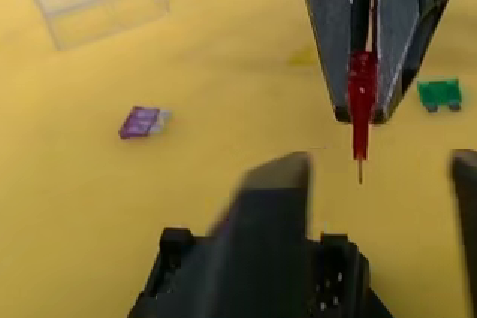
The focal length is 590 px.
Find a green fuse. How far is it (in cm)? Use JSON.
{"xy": [435, 94], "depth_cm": 25.7}
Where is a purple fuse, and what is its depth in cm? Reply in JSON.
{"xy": [147, 121], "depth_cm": 26.0}
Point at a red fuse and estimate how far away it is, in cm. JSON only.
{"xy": [362, 69], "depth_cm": 9.8}
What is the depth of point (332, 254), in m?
0.171
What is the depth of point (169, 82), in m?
0.284
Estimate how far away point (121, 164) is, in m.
0.242
